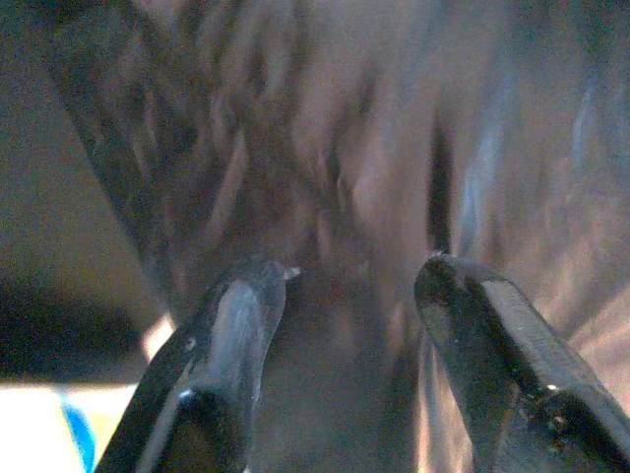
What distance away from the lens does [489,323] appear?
6.9 centimetres

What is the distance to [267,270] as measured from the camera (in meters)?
0.092

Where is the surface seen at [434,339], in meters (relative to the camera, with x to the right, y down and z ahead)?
(0.028, 0.025, 0.099)

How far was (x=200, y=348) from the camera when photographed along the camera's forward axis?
0.217ft

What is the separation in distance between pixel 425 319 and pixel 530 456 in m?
0.043

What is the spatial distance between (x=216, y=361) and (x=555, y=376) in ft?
0.171

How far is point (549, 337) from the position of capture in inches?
2.59

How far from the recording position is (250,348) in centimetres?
7.2

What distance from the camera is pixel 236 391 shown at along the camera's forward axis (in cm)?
6.5

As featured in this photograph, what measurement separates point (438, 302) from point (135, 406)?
0.064 meters

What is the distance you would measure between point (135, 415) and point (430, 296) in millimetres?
67

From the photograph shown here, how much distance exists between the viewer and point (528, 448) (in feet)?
0.201

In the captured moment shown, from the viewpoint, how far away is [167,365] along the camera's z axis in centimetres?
6.6

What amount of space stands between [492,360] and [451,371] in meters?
0.021

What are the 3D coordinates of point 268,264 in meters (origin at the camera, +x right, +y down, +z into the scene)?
(-0.012, 0.007, 0.096)

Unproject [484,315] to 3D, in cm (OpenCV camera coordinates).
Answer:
(2.9, 1.4, 7.1)

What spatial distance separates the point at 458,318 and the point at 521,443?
0.97 inches

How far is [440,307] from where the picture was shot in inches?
3.57
